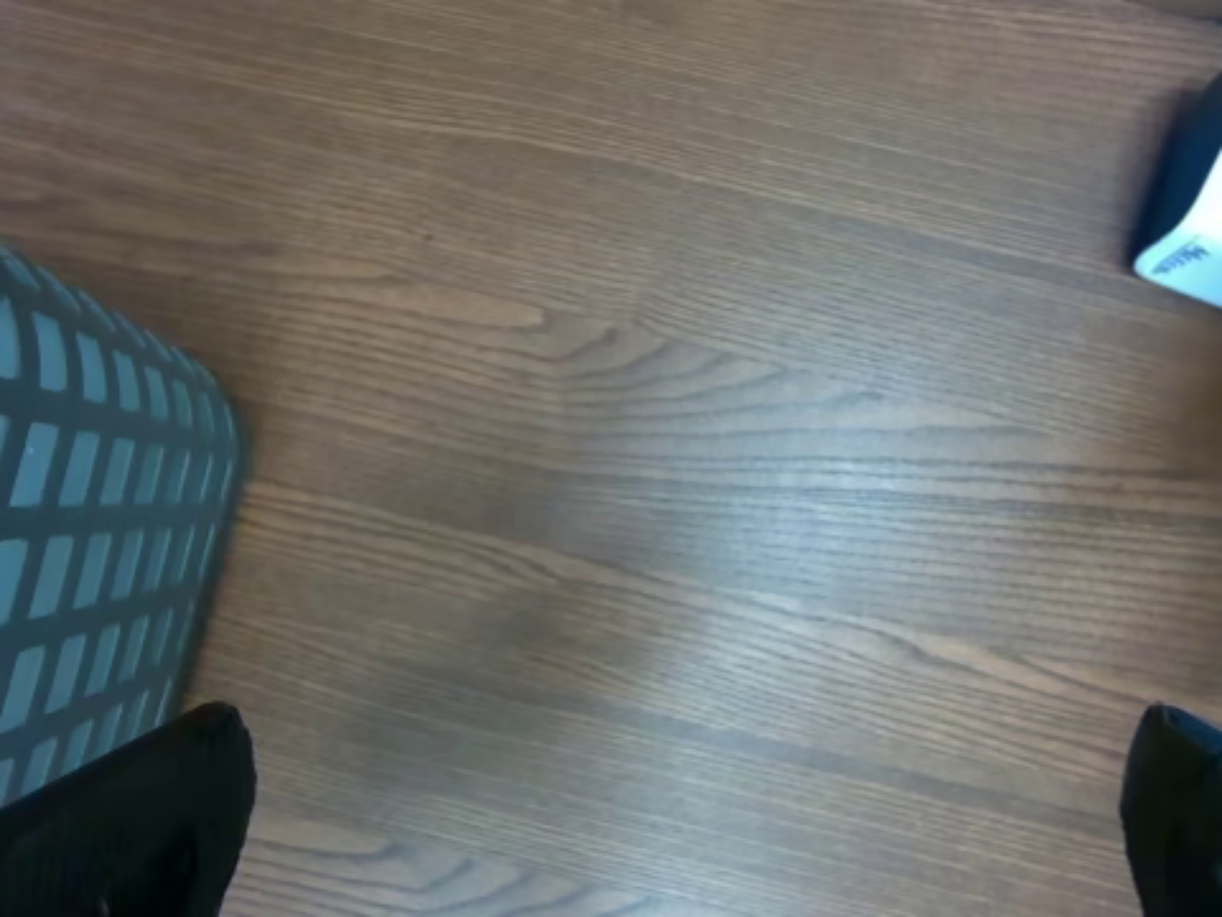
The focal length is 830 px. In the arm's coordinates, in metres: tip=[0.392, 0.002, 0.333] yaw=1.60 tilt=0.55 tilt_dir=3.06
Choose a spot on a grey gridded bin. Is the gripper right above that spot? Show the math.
Grey gridded bin: pixel (47, 429)
Going straight down, the gripper lands at: (628, 582)
Gap right in the image ≈ -0.173 m
Gap up in the image ≈ 0.055 m
Image right, in the arm's axes = (cos(yaw), sin(yaw)) = (cos(1.60), sin(1.60)) = (-0.029, 1.000)
Image up, in the arm's axes = (-sin(yaw), cos(yaw)) = (-1.000, -0.029)
Move = gap right × image right + gap up × image up = -0.173 × (-0.029, 1.000) + 0.055 × (-1.000, -0.029) = (-0.050, -0.175) m
New position = tip + move = (0.392, 0.002) + (-0.050, -0.175) = (0.342, -0.173) m
Distance to move = √((-0.050)² + (-0.175)²) = 0.182 m
Lined up (within 0.02 m)? 0.182 ≥ 0.02, so no
